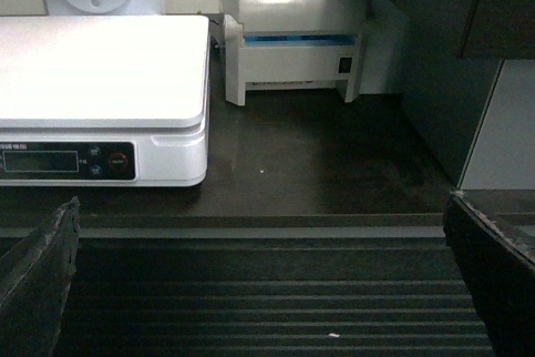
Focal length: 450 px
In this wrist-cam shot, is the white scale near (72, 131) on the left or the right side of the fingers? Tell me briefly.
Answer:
From what I can see, left.
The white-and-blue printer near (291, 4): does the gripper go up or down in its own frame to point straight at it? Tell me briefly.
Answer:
Go down.
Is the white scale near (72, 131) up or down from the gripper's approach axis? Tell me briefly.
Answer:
Shift down.
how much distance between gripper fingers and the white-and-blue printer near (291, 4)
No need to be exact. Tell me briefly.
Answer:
Approximately 441 mm.
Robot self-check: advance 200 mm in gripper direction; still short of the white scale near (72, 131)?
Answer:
yes
